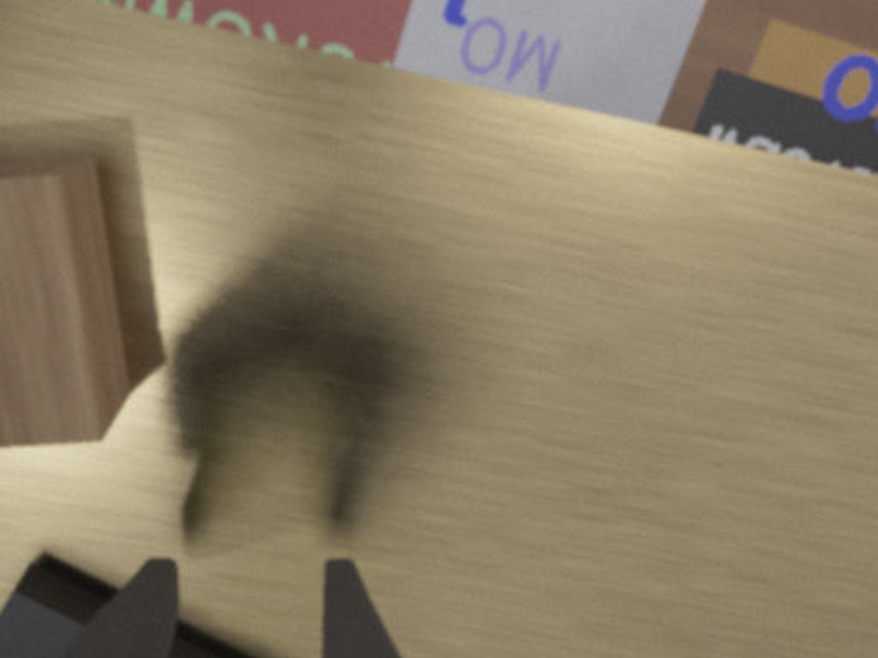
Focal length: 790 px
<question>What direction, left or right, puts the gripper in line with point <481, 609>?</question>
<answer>right</answer>
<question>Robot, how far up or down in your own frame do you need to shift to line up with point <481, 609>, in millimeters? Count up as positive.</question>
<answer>-14</answer>
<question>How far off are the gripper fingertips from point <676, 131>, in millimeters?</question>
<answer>110</answer>
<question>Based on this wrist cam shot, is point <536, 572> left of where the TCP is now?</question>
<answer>No.</answer>
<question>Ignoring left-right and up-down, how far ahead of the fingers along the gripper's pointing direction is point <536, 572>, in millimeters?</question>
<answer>10</answer>
